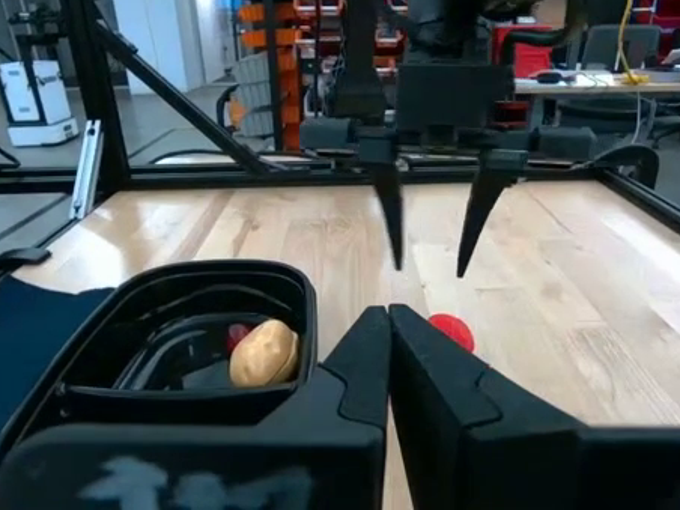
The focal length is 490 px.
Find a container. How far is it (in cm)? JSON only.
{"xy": [133, 373], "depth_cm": 33.8}
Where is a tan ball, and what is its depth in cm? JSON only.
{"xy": [264, 361], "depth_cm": 31.0}
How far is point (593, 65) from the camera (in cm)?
263.3
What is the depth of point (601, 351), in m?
0.359
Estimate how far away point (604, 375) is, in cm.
33.6
